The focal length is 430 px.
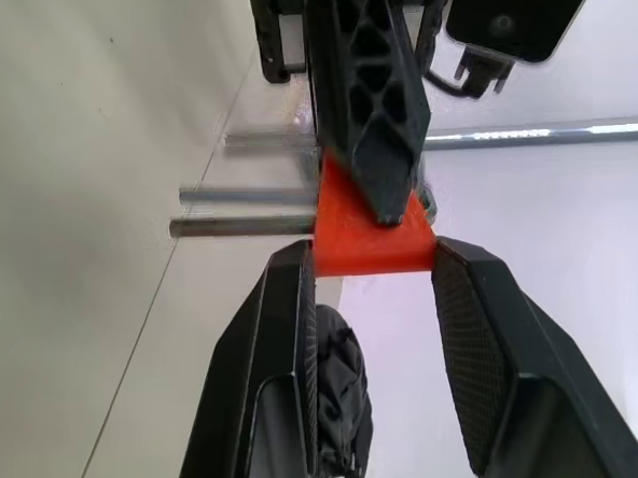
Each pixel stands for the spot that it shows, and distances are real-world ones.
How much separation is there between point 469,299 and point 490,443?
0.072 ft

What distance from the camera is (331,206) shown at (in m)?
0.10

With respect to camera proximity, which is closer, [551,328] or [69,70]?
[551,328]

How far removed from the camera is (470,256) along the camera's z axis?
3.14 inches

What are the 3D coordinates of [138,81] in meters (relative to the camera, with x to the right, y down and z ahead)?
(-0.119, -0.104, 0.276)

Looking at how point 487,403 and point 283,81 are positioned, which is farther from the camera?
point 283,81

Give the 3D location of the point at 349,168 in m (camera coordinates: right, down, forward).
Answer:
(0.007, -0.016, 0.097)

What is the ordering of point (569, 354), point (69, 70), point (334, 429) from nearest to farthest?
point (569, 354)
point (69, 70)
point (334, 429)

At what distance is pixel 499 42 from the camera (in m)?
0.14

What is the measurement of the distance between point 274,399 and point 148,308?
0.816 feet

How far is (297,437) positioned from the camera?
0.06m

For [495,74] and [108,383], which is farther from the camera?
[108,383]

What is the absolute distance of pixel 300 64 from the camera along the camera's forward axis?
13.8 cm

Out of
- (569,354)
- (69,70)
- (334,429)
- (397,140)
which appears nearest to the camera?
(569,354)

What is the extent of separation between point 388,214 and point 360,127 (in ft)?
0.07

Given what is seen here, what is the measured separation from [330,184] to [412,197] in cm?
2.0

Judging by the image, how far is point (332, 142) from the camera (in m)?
0.10

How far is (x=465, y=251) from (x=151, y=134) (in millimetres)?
260

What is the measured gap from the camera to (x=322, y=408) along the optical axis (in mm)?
471

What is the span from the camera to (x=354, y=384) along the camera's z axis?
49.3 centimetres

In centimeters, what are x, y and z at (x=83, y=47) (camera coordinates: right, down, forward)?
(-13.3, -10.8, 23.4)

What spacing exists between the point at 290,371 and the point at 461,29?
0.451 feet

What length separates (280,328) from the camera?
67 millimetres
